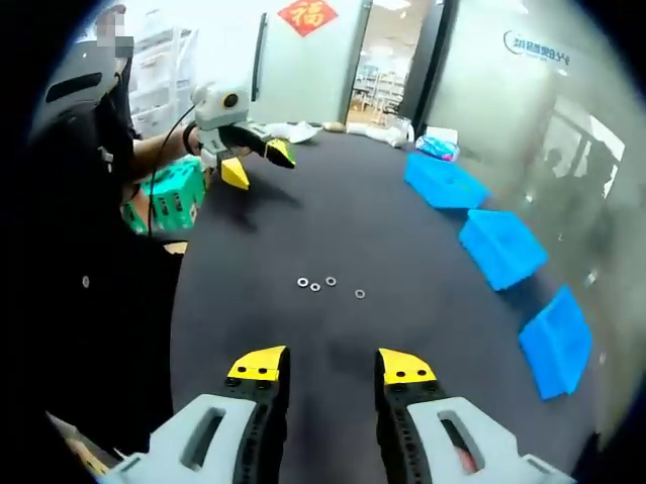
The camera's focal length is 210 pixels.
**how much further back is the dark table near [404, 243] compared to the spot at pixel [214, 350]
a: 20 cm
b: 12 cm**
b

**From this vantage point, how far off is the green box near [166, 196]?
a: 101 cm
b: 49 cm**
a

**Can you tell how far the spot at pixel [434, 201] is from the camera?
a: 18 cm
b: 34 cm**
b

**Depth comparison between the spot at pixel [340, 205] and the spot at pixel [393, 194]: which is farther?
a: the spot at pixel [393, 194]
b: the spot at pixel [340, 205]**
a

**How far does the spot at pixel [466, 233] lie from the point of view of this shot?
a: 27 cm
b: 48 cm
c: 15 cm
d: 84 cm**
a

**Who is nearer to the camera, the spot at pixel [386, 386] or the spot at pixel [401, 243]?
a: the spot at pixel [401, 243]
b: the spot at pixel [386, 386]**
b

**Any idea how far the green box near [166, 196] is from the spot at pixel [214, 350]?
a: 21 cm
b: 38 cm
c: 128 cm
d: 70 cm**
c

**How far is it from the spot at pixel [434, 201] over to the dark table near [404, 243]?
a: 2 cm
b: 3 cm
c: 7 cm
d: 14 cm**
d

